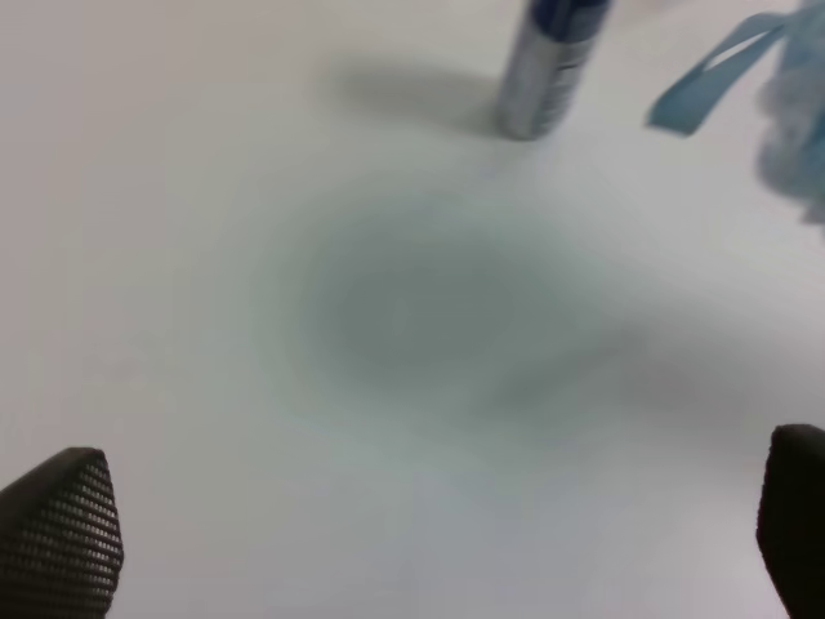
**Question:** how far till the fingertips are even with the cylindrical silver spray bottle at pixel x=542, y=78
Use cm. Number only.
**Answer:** 41.4

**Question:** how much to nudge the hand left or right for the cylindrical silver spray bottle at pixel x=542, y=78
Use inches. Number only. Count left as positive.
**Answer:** -3.2

